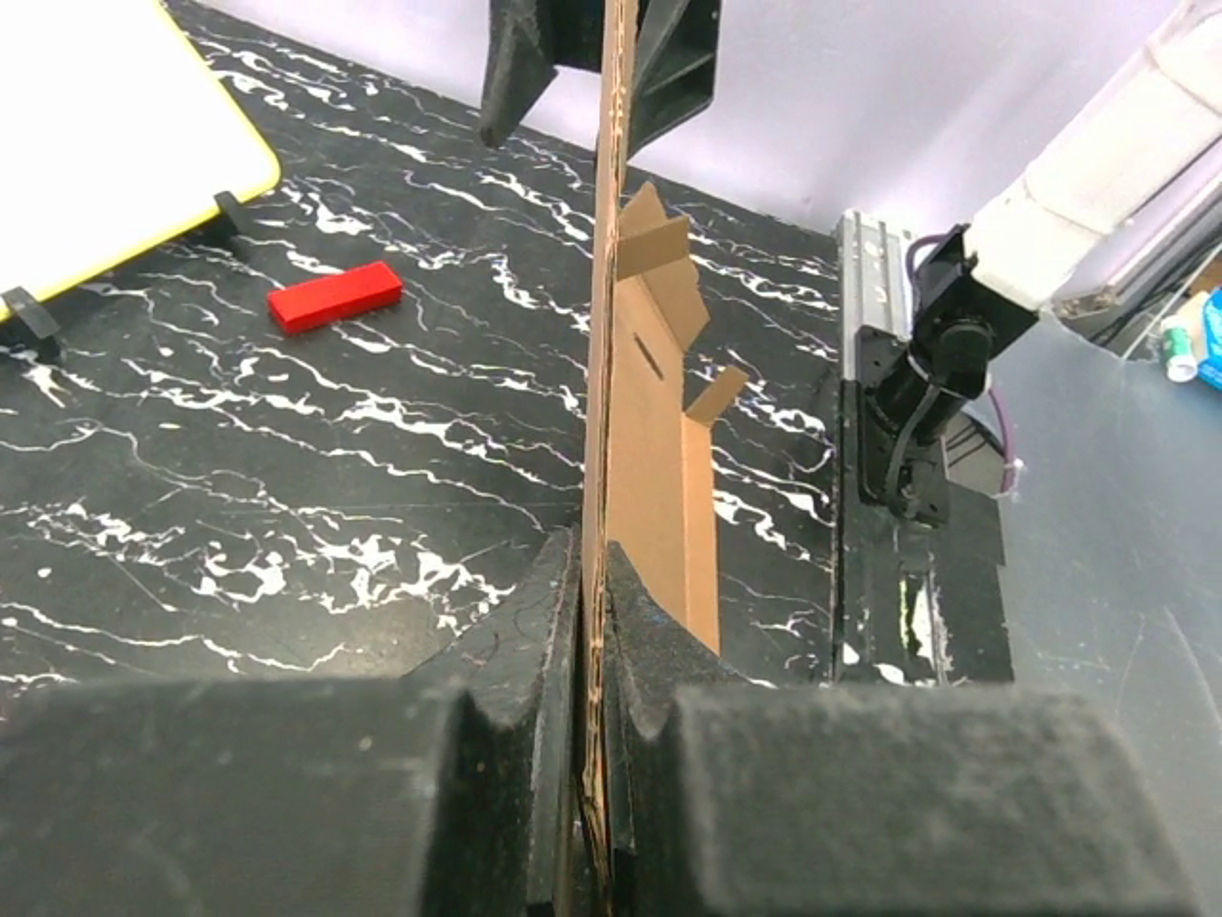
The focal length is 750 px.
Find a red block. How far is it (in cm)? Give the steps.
Location: (312, 304)
Edges: (273, 315), (400, 279)
Size in the image = √((400 - 273)² + (315 - 279)²) = 132 px
Real size ≈ 9.0 cm
Distance = focal length × real size / size in the image = 750 × 9.0 / 132 = 51.1 cm
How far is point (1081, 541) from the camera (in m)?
0.57
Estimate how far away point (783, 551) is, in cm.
48.9
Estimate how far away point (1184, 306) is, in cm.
80.8
